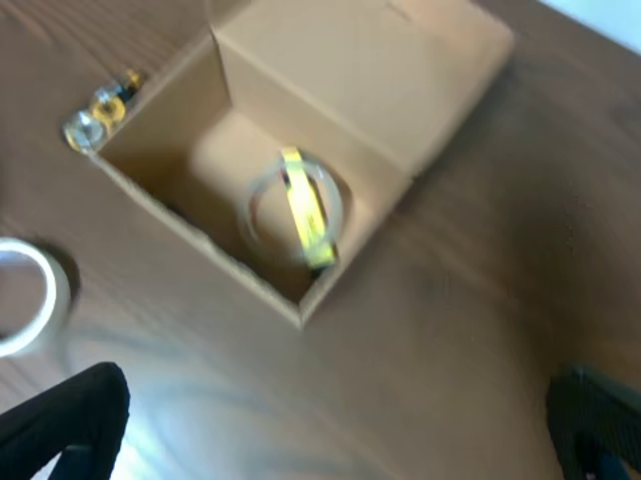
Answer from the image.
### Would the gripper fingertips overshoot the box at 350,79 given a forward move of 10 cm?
no

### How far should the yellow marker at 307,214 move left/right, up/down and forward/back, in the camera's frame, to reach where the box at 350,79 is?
right: 3.7 cm, up: 10.4 cm, back: 5.2 cm

